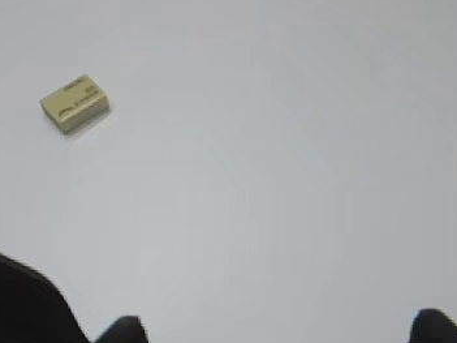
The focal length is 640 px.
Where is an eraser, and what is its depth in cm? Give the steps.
Position in the image: (76, 103)
Edges: (50, 118), (100, 90)
Size in pixels = sqrt((100 - 50)^2 + (118 - 90)^2) = 57 px
Physical size ≈ 3.2 cm
Distance from the camera = focal length * physical size / size in pixels = 640 * 3.2 / 57 = 35.9 cm
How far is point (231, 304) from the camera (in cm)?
33.5
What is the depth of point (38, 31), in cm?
40.0
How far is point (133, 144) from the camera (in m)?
0.372
